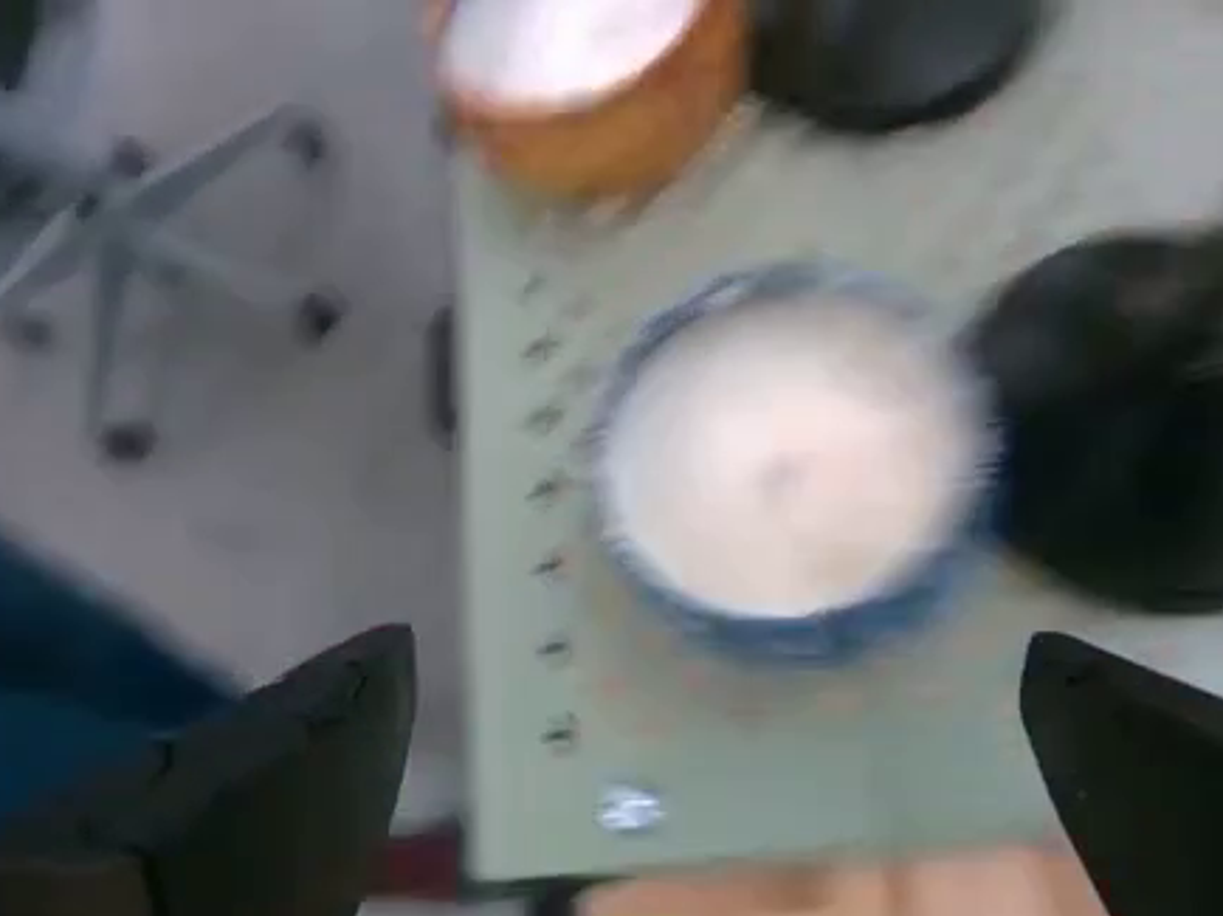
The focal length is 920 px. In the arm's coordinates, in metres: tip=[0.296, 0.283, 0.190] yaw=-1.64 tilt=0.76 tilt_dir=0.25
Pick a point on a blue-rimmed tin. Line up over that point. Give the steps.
Blue-rimmed tin: pixel (821, 638)
Spot straight below the gripper: (785, 716)
Error right in the picture ≈ 0.007 m
Error up in the picture ≈ 0.012 m
Picture right, in the arm's axes = (cos(yaw), sin(yaw)) = (cos(-1.64), sin(-1.64)) = (-0.069, -0.998)
Picture up, in the arm's axes = (-sin(yaw), cos(yaw)) = (0.998, -0.069)
Move = error right · picture right + error up · picture up = 0.007 · (-0.069, -0.998) + 0.012 · (0.998, -0.069) = (0.011, -0.008) m
Target = tip + move = (0.296, 0.283) + (0.011, -0.008) = (0.307, 0.275) m
Length of the move = √(0.011² + (-0.008)²) = 0.014 m
Already lined up (within 0.02 m)? 0.014 < 0.02, so yes
